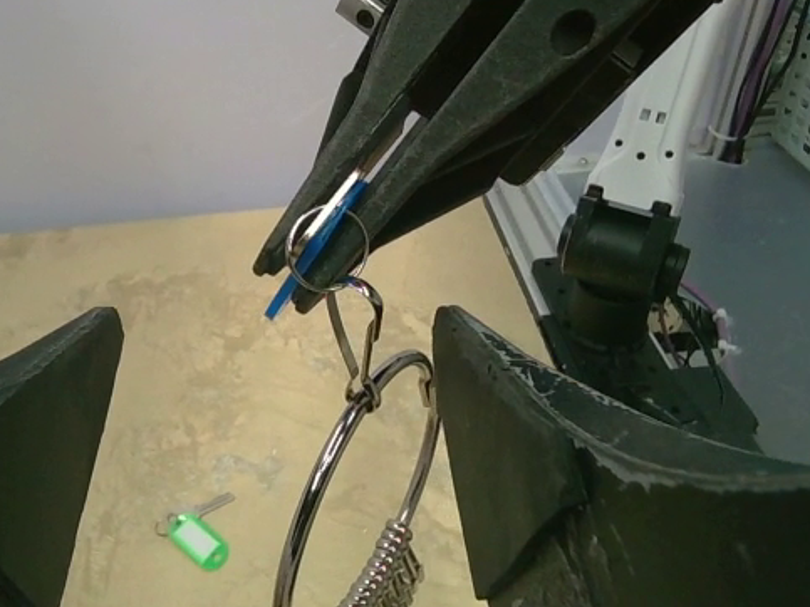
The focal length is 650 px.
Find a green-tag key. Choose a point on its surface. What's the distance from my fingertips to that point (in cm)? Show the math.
Where the fingertips would meet: pixel (274, 321), depth ≈ 14.8 cm
Green-tag key: pixel (192, 534), depth ≈ 46.2 cm
Forward = object depth - fingertip depth = 46.2 - 14.8 = 31.4 cm
Right of the fingertips ≈ -7.6 cm
Down from the fingertips ≈ 20.5 cm
Total distance = √(forward² + right² + down²) = √(31.4² + (-7.6)² + 20.5²) = 38.3 cm
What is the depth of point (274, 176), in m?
0.81
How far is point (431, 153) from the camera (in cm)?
13.5
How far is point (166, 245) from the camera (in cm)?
74.4
